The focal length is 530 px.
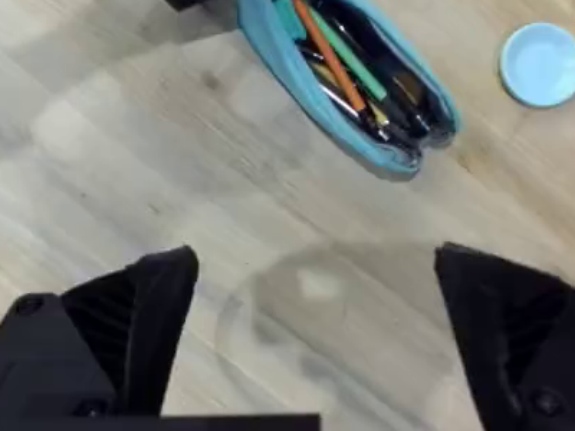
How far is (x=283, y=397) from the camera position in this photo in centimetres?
49.6

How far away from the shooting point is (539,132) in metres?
0.498

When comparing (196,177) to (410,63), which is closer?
(410,63)

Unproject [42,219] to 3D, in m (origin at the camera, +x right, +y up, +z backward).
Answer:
(-0.227, -0.003, -0.500)

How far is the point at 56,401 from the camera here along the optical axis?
0.386 ft

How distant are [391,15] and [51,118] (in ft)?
1.100

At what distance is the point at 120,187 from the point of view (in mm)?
500

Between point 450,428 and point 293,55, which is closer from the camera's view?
point 293,55

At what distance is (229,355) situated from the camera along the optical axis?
0.497m

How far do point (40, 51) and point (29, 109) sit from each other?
5.6 cm

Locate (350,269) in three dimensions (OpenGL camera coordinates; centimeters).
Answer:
(6.0, -5.1, -49.8)

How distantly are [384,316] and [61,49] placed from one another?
394mm

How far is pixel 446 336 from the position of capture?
0.496 meters

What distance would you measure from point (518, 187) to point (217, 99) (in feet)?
0.982

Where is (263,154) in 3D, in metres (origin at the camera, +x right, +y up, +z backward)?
(-0.022, 0.058, -0.500)

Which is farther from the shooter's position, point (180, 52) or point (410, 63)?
point (180, 52)

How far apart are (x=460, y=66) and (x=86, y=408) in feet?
1.559

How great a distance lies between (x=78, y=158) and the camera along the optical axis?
501 millimetres

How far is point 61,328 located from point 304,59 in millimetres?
332

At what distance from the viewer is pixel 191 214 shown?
50.0 cm

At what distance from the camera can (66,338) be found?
138 millimetres
